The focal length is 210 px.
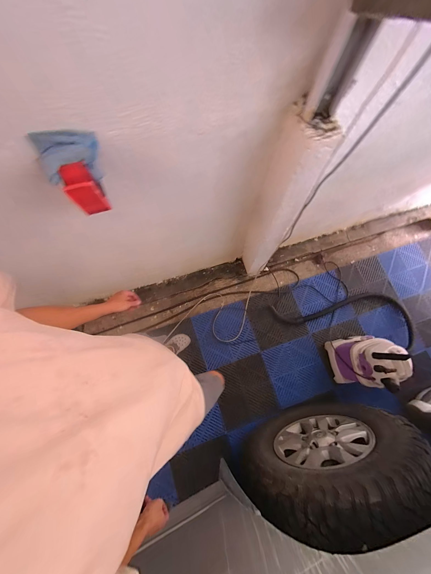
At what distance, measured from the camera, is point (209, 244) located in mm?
1317

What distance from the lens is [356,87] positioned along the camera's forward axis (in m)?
0.630

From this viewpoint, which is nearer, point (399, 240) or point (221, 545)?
point (221, 545)

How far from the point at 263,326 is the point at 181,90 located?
1.328 metres

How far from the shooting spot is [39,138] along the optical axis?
1.639ft

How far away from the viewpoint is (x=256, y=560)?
0.522m

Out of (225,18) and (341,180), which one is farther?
(341,180)

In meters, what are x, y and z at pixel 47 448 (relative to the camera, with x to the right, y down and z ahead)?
(-0.165, 0.160, 0.208)

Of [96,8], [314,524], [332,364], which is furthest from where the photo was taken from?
[332,364]

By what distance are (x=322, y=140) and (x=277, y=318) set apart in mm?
1145

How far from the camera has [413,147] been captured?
39.60 inches

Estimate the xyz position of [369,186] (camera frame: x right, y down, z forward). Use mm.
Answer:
(889, -573, 1226)

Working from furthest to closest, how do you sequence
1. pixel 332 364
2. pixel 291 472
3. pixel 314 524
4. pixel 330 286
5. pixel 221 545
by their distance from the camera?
1. pixel 330 286
2. pixel 332 364
3. pixel 291 472
4. pixel 314 524
5. pixel 221 545

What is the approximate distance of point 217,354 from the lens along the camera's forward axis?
4.827ft

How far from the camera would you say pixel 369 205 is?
1.428 meters

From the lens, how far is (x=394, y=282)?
5.368 feet

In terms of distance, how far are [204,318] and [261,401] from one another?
682 millimetres

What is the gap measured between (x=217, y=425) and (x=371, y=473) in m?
0.872

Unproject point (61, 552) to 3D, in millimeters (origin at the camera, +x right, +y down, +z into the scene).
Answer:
(-128, 222, 173)

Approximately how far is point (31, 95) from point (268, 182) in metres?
0.786

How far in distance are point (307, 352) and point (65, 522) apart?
1.594 metres

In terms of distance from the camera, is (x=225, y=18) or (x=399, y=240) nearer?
(x=225, y=18)

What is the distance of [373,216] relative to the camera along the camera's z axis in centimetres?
168.8
